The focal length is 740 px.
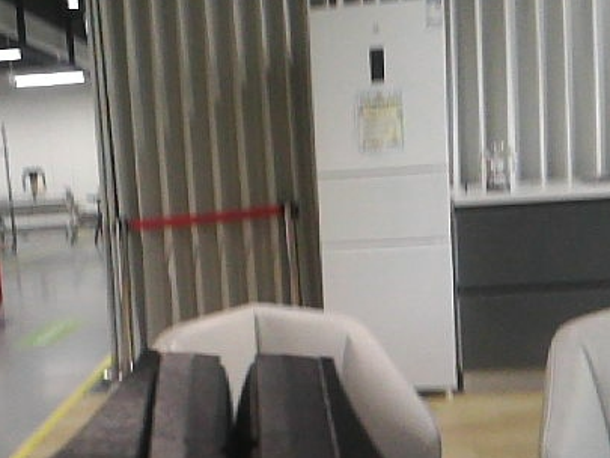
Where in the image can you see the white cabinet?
[381,258]

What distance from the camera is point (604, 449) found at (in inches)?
42.79

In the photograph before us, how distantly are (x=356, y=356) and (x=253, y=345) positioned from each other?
174 millimetres

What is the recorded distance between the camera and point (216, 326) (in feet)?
4.114

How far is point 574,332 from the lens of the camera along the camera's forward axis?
1164 mm

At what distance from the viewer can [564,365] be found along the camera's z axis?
112.4 centimetres

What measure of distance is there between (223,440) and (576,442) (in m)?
1.057

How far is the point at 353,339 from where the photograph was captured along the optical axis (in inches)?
48.52

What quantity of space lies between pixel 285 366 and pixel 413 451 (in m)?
1.072

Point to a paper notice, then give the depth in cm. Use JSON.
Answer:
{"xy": [381, 119], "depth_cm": 344.0}

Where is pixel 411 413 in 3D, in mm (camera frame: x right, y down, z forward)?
(161, 280, 1137)

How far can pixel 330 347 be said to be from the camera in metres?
1.227

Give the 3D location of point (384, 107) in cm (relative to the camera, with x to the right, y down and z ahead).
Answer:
(36.1, -55.3, 343.2)

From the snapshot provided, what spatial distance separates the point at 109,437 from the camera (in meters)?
0.087

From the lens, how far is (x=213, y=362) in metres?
0.110
